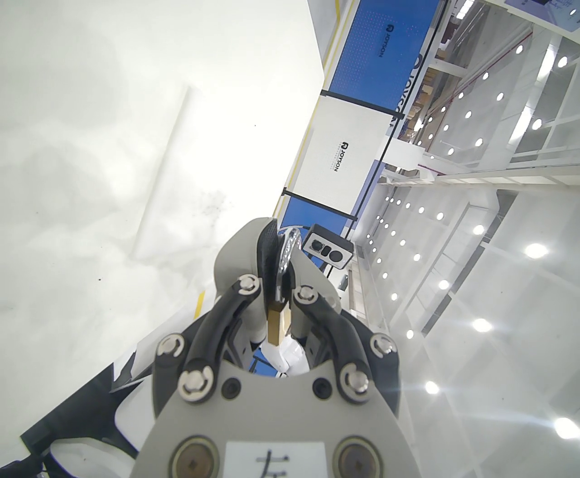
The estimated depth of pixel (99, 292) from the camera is 22.3 centimetres.
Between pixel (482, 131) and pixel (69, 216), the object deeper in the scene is pixel (482, 131).
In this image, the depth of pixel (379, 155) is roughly 273.6 centimetres.
